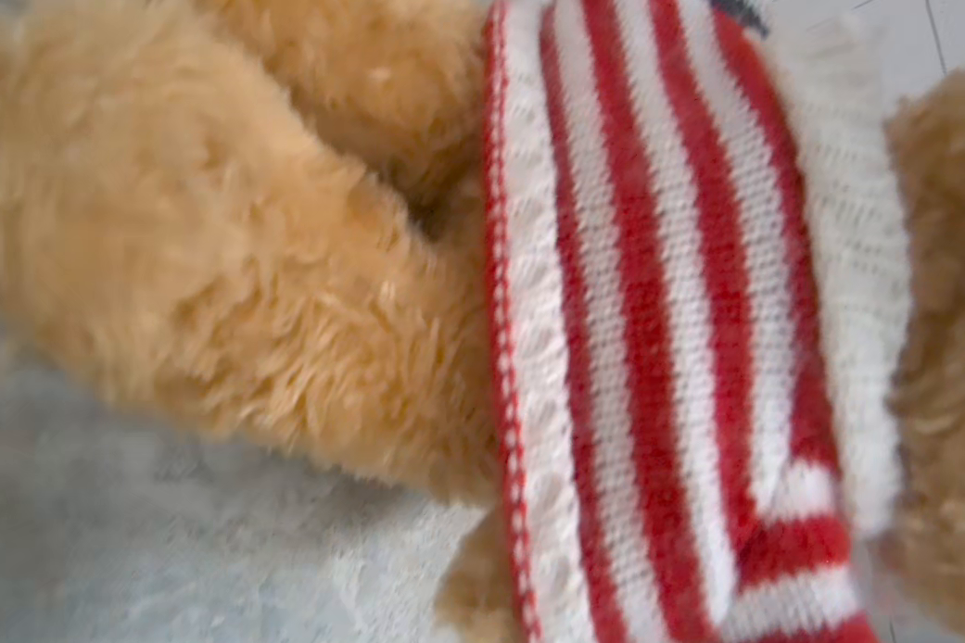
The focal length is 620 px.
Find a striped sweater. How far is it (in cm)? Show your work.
Position in the image: (694, 208)
Opposite edges: (494, 349), (902, 331)
Span in pixels = √((902 − 494)² + (349 − 331)²) = 408 px
True span ≈ 6.8 cm
Depth = focal length × true span ÷ span in pixels = 620 × 6.8 ÷ 408 = 10.3 cm
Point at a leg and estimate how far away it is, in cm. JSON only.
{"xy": [206, 259], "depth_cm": 9.6}
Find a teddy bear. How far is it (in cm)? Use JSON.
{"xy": [558, 259], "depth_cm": 10.4}
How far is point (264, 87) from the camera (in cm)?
10.7
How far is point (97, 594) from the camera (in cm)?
12.3
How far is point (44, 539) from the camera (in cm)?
11.9
